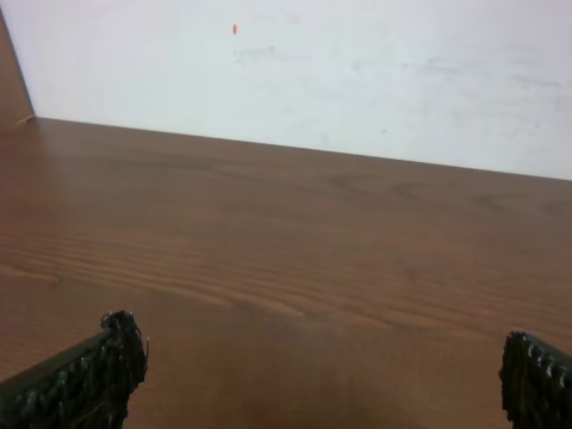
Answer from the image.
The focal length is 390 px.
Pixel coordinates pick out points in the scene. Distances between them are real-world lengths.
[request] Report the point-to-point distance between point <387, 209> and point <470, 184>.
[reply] approx. 0.158 metres
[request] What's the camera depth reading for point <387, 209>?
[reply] approx. 0.467 metres
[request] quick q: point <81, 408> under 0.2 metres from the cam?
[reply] yes
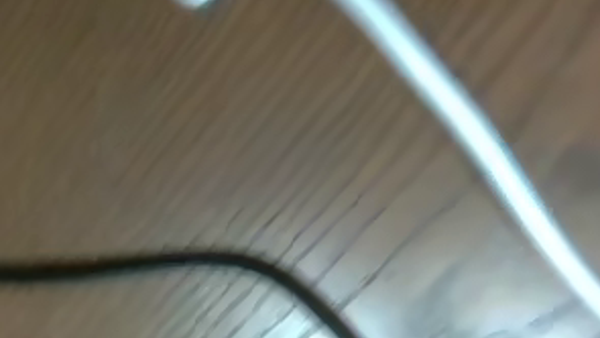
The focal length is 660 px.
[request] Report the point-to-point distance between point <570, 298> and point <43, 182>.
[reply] approx. 0.184 metres
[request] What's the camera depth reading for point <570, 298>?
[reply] approx. 0.236 metres
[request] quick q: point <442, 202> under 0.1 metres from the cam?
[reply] no
